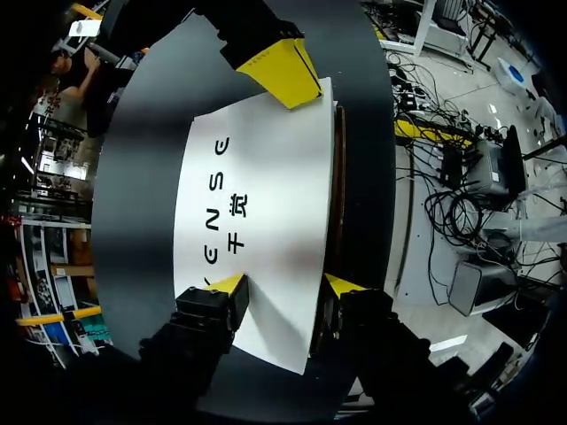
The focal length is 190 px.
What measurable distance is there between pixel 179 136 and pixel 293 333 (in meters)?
0.255

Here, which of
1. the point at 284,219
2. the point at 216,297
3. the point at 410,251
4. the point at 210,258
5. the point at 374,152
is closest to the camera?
the point at 216,297

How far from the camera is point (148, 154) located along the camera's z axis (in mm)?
232

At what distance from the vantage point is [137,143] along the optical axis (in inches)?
9.82

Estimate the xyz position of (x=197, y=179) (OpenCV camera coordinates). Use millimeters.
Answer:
(-67, -22, 132)

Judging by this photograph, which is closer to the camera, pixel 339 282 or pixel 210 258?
pixel 339 282

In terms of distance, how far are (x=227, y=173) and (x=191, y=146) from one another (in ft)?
0.198

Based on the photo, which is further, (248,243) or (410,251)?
(410,251)

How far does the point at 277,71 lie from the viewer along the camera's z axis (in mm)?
67

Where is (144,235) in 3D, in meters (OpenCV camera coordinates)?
(-0.209, 0.040, 0.220)

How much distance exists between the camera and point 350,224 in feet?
0.491

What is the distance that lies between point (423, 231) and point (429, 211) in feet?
0.317

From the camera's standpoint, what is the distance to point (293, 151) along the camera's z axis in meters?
0.095

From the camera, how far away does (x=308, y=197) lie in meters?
0.090

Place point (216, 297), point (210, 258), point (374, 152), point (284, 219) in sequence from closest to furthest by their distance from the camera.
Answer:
point (216, 297), point (284, 219), point (210, 258), point (374, 152)

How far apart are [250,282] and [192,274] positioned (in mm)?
58

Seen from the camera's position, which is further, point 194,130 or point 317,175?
point 194,130

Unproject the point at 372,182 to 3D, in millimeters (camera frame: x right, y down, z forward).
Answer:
(75, -22, 147)

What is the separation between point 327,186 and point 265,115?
0.071 metres

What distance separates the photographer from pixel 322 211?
8.7cm

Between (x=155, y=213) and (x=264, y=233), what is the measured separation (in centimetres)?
20.3

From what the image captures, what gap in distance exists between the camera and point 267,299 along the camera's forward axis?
0.097 meters

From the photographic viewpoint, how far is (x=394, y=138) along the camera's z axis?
0.480ft
